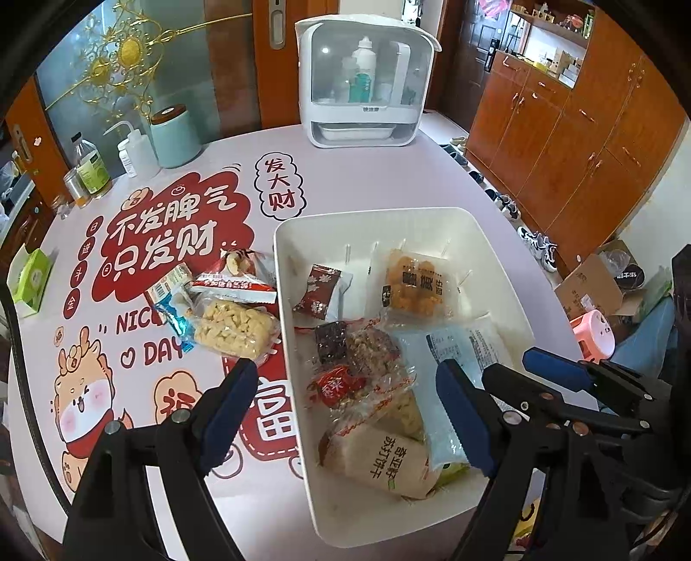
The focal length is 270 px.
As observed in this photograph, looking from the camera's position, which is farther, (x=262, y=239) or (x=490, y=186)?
(x=490, y=186)

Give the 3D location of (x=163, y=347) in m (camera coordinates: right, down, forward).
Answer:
(-0.226, 0.069, 0.274)

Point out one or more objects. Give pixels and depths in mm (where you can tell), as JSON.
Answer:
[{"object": "puffed-rice bar", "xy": [232, 330], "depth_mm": 264}, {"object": "squeeze bottle", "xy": [131, 151]}, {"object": "white bin", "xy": [375, 216], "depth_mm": 291}, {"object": "red-and-white pack", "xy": [238, 281], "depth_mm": 254}, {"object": "dark red sachet", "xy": [321, 294], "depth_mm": 301}, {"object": "fried-ball pack", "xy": [414, 288], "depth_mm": 285}]

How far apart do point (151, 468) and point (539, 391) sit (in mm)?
370

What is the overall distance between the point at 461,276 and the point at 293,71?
1.885ft

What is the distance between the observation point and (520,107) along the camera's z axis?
1144 mm

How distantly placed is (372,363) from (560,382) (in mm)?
162

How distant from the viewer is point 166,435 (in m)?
0.062

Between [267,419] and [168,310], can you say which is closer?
[267,419]

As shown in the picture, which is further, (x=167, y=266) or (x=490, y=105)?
(x=490, y=105)

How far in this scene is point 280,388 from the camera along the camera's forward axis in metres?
0.266

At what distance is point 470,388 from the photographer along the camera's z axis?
0.088 m

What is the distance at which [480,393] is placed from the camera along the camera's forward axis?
8.4cm

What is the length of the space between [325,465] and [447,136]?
2688 mm

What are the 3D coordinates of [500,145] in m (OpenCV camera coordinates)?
(1.144, -1.069, 1.465)

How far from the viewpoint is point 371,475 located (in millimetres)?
207

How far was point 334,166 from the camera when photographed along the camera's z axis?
18.43 inches

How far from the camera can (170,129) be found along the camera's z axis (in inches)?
15.18
